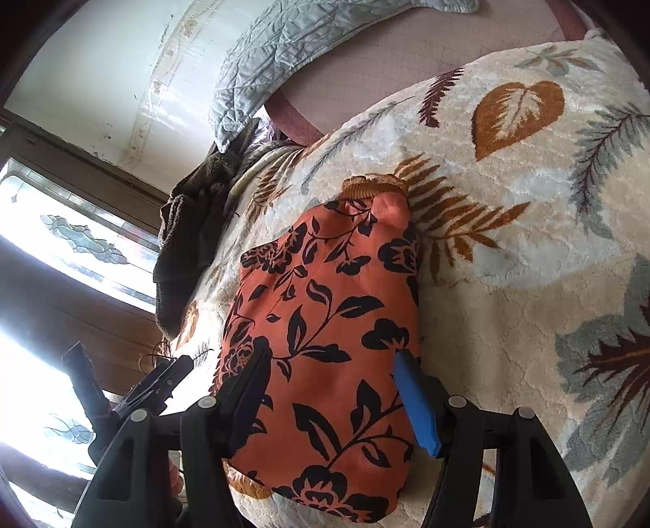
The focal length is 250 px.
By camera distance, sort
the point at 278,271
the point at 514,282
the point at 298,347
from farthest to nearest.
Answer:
1. the point at 278,271
2. the point at 298,347
3. the point at 514,282

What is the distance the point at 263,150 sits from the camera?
55.8 cm

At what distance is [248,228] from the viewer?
47.7 cm

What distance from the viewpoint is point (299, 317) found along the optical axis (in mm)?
195

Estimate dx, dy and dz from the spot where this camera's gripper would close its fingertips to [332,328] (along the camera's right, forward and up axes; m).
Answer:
(0.001, 0.042, 0.007)

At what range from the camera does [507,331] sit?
5.11 inches

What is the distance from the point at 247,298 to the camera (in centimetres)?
26.2

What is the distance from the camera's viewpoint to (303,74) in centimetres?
36.4

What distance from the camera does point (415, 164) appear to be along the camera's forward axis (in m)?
0.24

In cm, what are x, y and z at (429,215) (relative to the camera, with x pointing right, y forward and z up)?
(9.0, 20.8, 6.4)

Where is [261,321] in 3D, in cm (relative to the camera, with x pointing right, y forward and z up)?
(-6.5, 23.0, -3.4)

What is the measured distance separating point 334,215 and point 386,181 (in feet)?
0.19

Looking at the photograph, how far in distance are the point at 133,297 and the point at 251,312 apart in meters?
1.03

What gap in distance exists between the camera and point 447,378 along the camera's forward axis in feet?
0.48

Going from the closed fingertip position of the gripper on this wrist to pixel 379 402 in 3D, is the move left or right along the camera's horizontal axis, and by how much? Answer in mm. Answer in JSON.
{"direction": "right", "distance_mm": 28}

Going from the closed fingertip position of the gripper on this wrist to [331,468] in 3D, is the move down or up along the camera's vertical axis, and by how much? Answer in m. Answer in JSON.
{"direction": "down", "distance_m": 0.076}

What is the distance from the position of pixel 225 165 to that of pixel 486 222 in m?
0.65

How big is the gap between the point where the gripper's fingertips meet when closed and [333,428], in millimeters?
53

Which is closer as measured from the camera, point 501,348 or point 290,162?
point 501,348

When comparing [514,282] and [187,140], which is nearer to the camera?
[514,282]

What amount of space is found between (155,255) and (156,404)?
1.12 meters

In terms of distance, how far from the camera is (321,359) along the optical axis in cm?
16.4

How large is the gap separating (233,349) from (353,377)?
0.15 m

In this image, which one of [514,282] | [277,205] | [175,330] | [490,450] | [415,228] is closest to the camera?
[490,450]

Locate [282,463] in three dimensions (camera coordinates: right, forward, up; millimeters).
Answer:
(-33, 138, -122)

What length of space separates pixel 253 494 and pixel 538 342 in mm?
319
